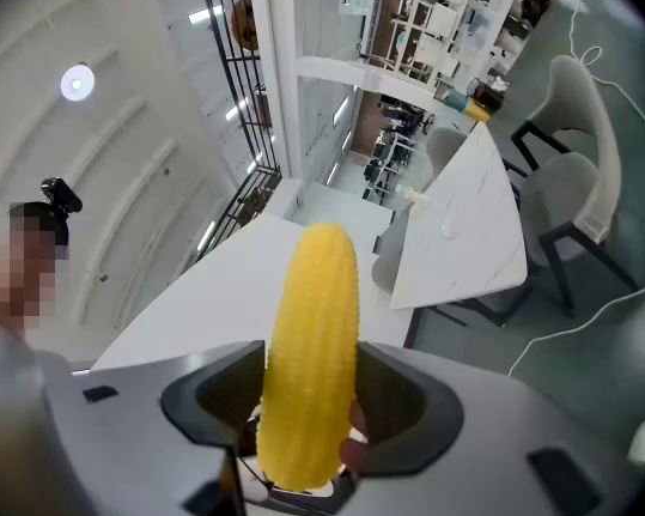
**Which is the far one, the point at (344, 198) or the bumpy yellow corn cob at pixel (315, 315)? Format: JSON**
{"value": "point at (344, 198)"}

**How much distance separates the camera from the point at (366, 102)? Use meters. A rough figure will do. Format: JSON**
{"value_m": 4.65}

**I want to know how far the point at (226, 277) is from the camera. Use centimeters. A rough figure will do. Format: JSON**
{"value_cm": 154}

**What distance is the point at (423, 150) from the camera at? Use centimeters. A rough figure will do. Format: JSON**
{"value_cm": 407}

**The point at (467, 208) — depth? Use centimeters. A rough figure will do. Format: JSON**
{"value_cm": 54}

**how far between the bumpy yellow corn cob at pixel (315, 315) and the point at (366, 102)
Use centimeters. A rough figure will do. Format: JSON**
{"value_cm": 690}

